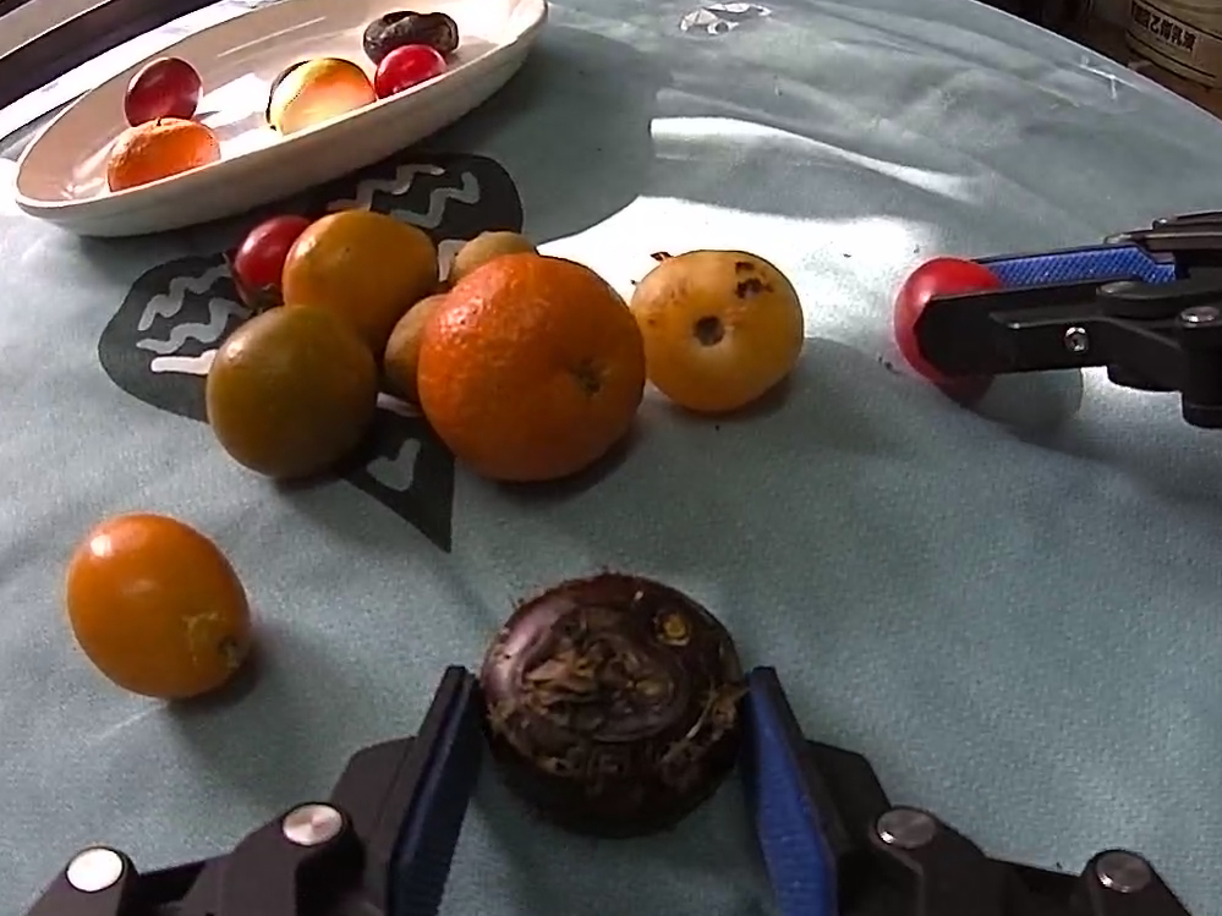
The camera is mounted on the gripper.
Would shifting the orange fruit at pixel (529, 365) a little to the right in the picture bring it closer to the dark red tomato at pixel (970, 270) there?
yes
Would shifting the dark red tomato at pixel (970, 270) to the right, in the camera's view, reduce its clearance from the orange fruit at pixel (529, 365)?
no
